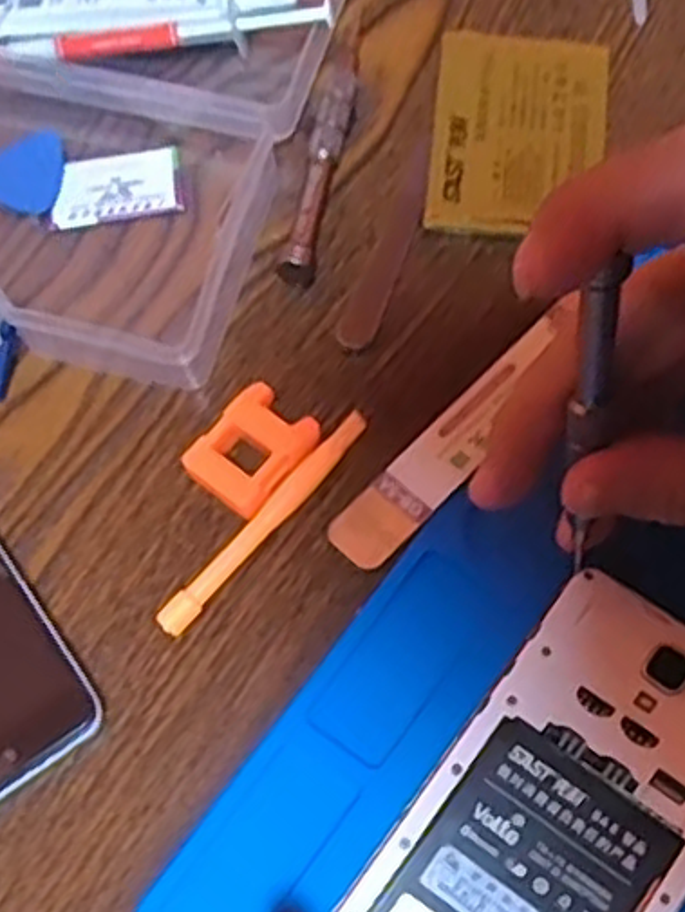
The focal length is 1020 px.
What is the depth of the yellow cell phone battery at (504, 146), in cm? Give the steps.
Opposite edges: (515, 36), (515, 237)
True size: about 6.4 cm
Size in pixels = 237 - 36 = 201 px
Distance = focal length * true size / size in pixels = 1020 * 6.4 / 201 = 32.5 cm
